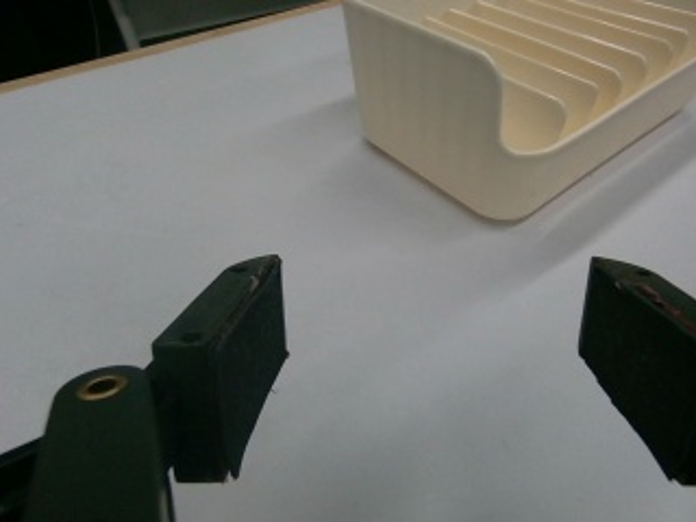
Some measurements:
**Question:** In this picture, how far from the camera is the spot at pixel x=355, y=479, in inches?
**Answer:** 6.4 inches

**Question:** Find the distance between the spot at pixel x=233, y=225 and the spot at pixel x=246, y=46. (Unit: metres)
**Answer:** 0.240 metres

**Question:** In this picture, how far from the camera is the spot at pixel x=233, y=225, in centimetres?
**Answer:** 25.8 centimetres

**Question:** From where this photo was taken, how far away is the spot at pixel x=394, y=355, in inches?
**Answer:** 7.7 inches

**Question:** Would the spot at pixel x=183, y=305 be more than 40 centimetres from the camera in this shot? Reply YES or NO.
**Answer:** NO

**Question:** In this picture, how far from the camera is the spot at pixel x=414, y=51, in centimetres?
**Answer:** 21.5 centimetres

